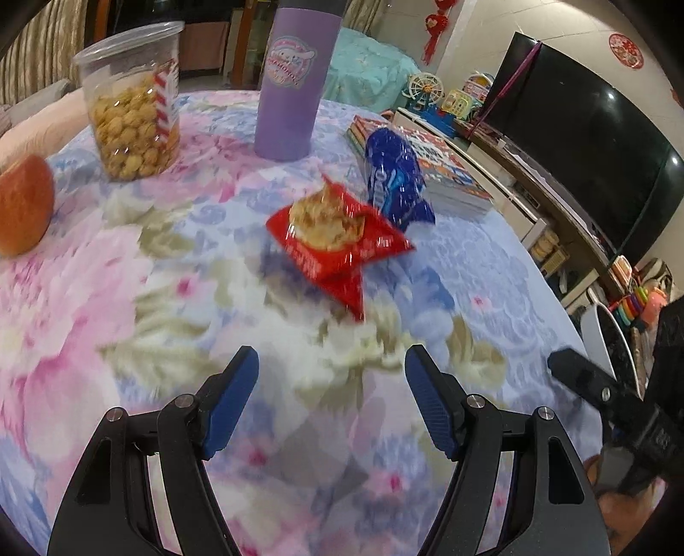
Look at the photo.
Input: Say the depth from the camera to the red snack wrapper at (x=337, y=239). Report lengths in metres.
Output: The red snack wrapper at (x=337, y=239) has a depth from the camera of 0.14 m.
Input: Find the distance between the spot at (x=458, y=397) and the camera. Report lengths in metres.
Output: The spot at (x=458, y=397) lies at roughly 0.08 m from the camera.
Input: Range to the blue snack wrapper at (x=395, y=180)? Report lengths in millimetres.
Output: In camera coordinates, the blue snack wrapper at (x=395, y=180) has a depth of 180 mm.
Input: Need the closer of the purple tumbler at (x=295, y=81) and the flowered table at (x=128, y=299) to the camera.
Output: Between the purple tumbler at (x=295, y=81) and the flowered table at (x=128, y=299), the one more in the foreground is the flowered table.
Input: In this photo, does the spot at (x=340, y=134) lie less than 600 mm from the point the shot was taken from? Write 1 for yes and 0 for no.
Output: 1
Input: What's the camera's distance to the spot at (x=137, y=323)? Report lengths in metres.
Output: Seen from the camera, the spot at (x=137, y=323) lies at a depth of 0.11 m.
